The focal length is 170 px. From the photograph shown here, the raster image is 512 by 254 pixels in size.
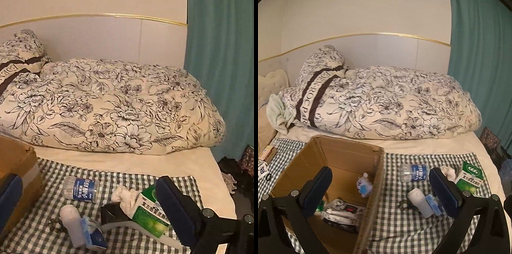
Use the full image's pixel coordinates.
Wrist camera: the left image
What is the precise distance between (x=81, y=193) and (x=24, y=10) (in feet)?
4.992

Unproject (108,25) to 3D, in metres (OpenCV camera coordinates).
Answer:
(-0.099, -0.729, 1.074)

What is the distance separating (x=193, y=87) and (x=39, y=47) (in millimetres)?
942

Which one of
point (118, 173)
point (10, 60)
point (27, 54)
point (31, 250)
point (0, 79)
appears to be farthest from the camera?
point (27, 54)

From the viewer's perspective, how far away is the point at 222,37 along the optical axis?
104.4 centimetres

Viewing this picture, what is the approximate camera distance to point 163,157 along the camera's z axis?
622 mm

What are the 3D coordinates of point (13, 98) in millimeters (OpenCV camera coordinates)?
(-430, -113, 548)

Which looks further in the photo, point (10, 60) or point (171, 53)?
point (171, 53)

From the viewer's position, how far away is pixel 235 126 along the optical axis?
1.369m

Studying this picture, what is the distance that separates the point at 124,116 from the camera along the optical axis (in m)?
0.617

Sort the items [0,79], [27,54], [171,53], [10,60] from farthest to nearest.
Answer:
[171,53], [27,54], [10,60], [0,79]

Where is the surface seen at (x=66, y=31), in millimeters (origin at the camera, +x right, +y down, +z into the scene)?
(-429, -739, 1108)

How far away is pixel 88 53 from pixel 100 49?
4.04 inches

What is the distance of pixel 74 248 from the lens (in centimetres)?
28.5

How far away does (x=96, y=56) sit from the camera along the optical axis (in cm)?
118.6

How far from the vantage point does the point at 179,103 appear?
68.1cm

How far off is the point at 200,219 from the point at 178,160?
565mm

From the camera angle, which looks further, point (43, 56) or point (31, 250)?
point (43, 56)

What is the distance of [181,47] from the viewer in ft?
3.592

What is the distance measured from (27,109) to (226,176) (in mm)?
1629

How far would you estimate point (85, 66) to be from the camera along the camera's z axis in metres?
0.771

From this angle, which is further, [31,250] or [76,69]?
[76,69]

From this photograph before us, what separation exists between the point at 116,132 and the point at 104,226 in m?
0.319
